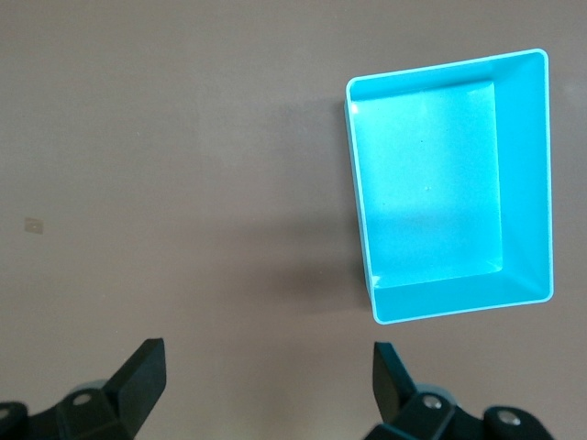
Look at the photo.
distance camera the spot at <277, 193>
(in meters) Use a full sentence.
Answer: The camera sees the spot at <277, 193> at a depth of 0.55 meters.
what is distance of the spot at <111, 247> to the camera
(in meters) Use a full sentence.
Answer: The camera sees the spot at <111, 247> at a depth of 0.57 meters.
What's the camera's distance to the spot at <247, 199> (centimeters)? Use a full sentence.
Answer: In camera coordinates, the spot at <247, 199> has a depth of 55 centimeters.
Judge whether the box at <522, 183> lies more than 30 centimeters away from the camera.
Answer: yep
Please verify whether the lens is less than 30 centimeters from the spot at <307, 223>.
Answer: nope
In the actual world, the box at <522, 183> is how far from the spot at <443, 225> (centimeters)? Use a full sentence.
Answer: The vector from the box at <522, 183> to the spot at <443, 225> has a length of 12 centimeters.
